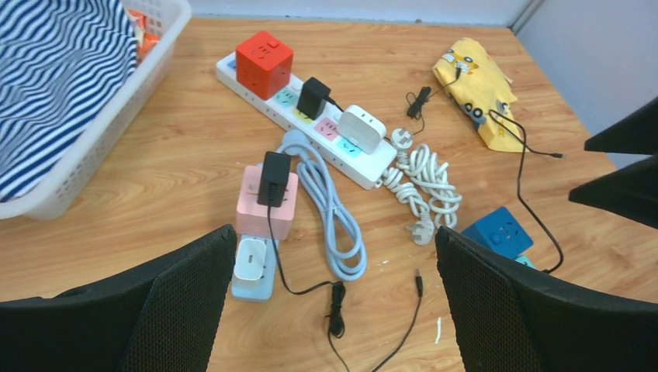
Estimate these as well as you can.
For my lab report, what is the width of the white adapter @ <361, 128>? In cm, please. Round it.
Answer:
7 cm
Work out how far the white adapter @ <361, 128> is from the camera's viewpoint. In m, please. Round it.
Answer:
0.46 m
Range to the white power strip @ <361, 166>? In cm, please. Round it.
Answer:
48 cm
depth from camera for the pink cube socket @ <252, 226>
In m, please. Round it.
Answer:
0.37 m
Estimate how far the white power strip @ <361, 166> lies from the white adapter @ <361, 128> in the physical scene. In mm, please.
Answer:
55 mm
